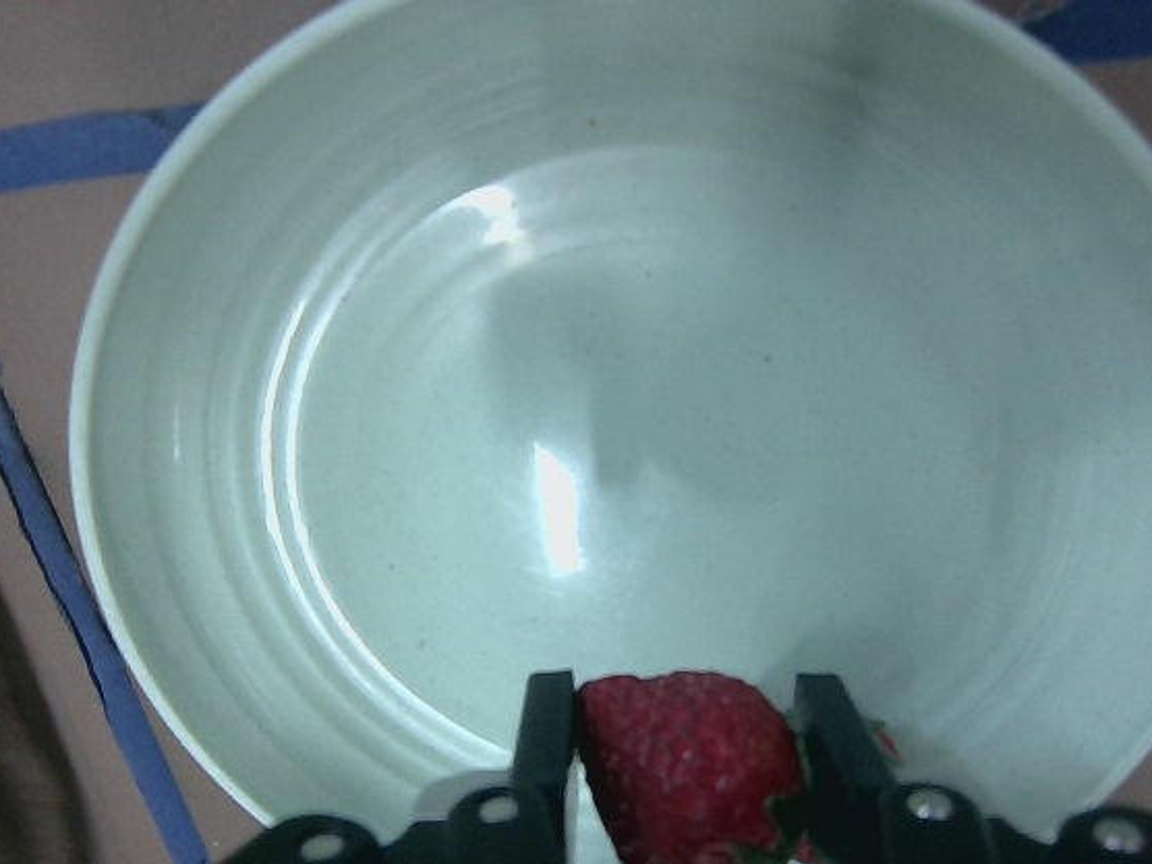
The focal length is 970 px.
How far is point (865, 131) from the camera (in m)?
0.145
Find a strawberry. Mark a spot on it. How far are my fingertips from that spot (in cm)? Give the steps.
Where the fingertips would meet: pixel (688, 729), depth ≈ 15.9 cm
Strawberry: pixel (693, 765), depth ≈ 13.3 cm
Forward = object depth - fingertip depth = 13.3 - 15.9 = -2.6 cm
Right of the fingertips ≈ -0.1 cm
Down from the fingertips ≈ -0.1 cm
Distance = sqrt(forward^2 + right^2 + down^2) = sqrt((-2.6)^2 + (-0.1)^2 + (-0.1)^2) = 2.6 cm
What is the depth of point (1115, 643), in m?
0.179
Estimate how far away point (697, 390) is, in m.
0.173
